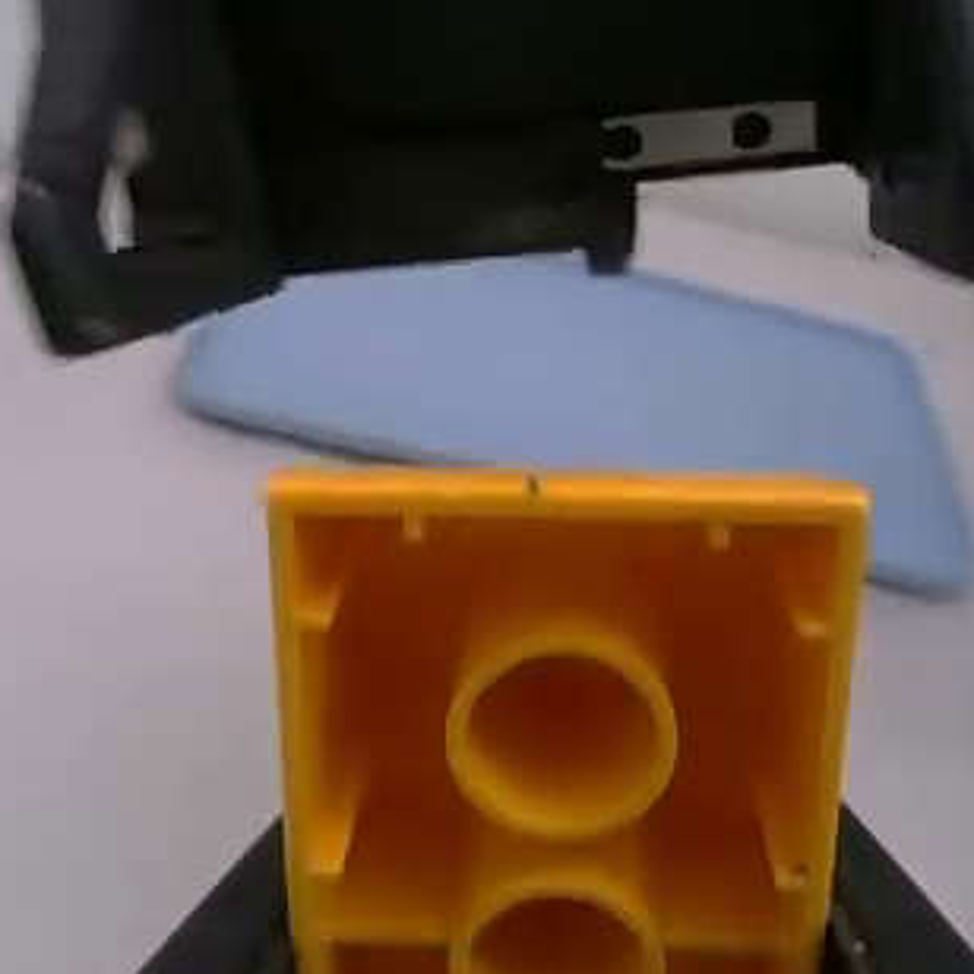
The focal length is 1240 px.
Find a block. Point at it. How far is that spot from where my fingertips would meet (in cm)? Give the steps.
Where the fingertips would meet: pixel (555, 864), depth: about 9.5 cm
Block: pixel (570, 820), depth: about 7.3 cm
Ahead = object depth - fingertip depth = 7.3 - 9.5 = -2.2 cm
Right of the fingertips: about 0.1 cm
Down from the fingertips: about -1.0 cm
Total distance = sqrt(ahead^2 + right^2 + down^2) = sqrt((-2.2)^2 + 0.1^2 + (-1.0)^2) = 2.4 cm
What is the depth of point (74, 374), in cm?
56.2
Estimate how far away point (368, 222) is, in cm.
19.3
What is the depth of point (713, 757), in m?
0.078
